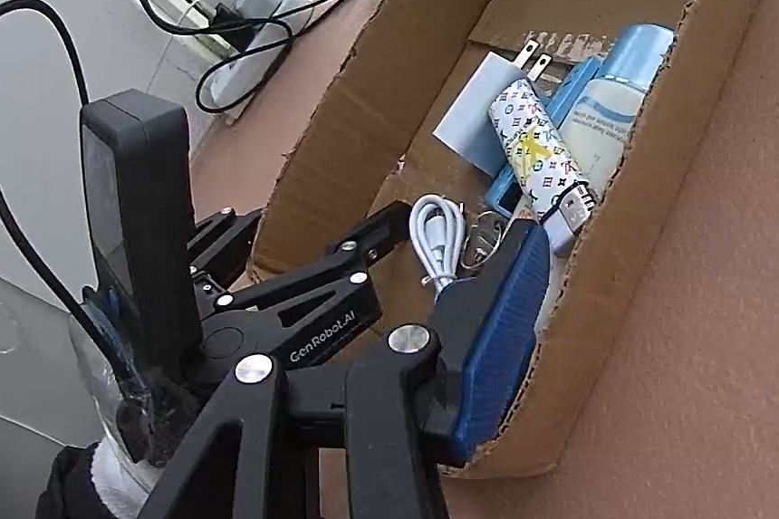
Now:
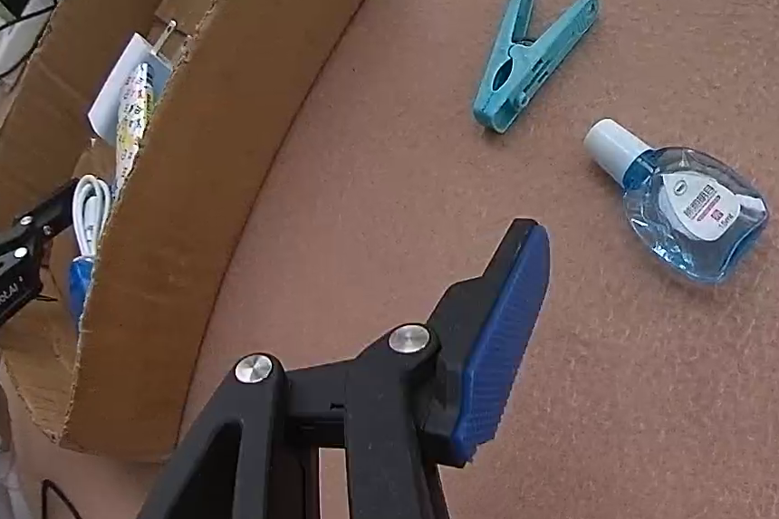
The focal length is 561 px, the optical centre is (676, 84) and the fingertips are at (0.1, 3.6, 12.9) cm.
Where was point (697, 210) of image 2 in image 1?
out of view
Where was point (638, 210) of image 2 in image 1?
out of view
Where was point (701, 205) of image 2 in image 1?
out of view
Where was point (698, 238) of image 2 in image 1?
out of view
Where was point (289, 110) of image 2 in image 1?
[708, 117]
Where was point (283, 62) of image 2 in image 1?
[713, 71]
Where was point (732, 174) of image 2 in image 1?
out of view
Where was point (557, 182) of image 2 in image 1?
out of view
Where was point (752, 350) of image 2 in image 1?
out of view
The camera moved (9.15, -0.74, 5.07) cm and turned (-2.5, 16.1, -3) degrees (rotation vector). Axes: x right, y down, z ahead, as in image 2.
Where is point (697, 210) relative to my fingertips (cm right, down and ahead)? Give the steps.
Same point in image 1: out of view, so can't triangulate
Estimated depth ≈ 14.0 cm
Right of the camera = (x - centre x) * depth / focal length = (697 - 676) * 14.0 / 561 = 0.5 cm
Down from the camera = (y - centre y) * depth / focal length = (210 - 84) * 14.0 / 561 = 3.1 cm
Offset = (right, down, depth) - fingertips = (0.5, 3.1, 14.0) - (0.1, 3.6, 12.9) = (0.4, -0.5, 1.1) cm
If I closed now, would that point be between the fingertips? maybe
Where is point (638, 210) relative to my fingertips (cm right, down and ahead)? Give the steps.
Same point in image 1: out of view, so can't triangulate
Estimated depth ≈ 14.6 cm
Right of the camera = (x - centre x) * depth / focal length = (638 - 676) * 14.6 / 561 = -1.0 cm
Down from the camera = (y - centre y) * depth / focal length = (210 - 84) * 14.6 / 561 = 3.3 cm
Offset = (right, down, depth) - fingertips = (-1.0, 3.3, 14.6) - (0.1, 3.6, 12.9) = (-1.1, -0.3, 1.7) cm
If I closed now, would that point be between the fingertips? no
